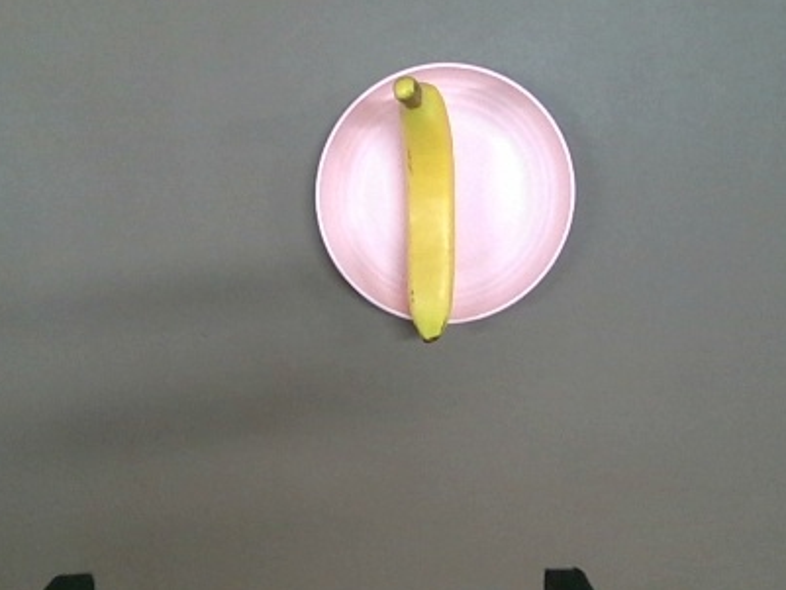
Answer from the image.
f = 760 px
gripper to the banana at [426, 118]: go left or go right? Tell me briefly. The answer is right.
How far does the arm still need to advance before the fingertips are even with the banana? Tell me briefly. Approx. 37.1 cm.
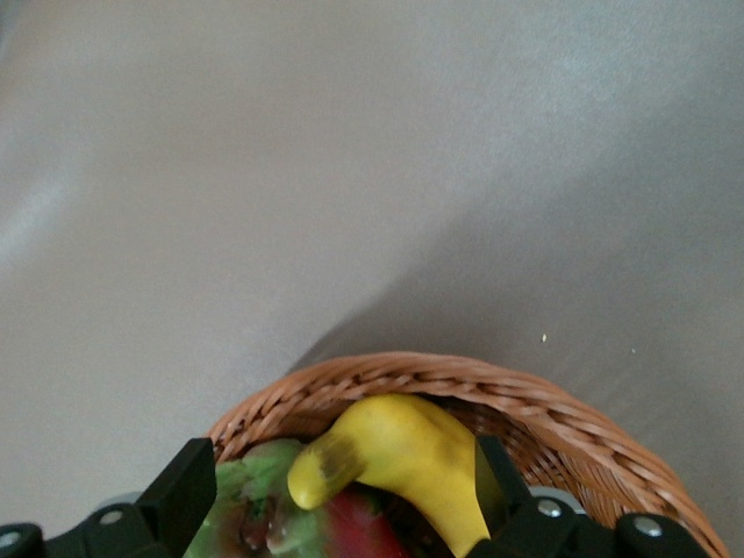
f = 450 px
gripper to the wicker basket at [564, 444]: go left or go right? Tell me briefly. The answer is right.
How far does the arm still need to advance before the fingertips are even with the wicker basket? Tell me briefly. Approx. 0.6 cm.
